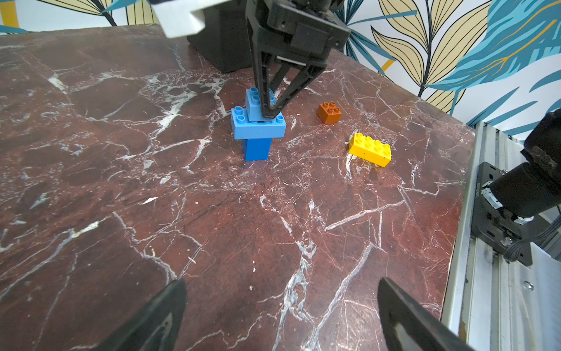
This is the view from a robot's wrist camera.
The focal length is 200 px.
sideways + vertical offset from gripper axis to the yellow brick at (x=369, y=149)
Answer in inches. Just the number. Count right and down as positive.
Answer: (6, 1)
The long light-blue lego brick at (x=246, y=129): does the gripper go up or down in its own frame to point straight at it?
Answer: up
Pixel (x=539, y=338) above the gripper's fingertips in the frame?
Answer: no
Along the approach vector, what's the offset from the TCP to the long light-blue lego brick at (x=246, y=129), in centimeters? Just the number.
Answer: 17
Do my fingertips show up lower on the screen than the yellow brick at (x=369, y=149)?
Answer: yes
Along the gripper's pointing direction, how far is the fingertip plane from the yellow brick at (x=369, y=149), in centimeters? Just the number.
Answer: 24
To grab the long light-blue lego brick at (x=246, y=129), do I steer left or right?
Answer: left
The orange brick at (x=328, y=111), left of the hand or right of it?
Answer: right
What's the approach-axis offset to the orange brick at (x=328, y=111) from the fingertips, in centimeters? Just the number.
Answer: 31
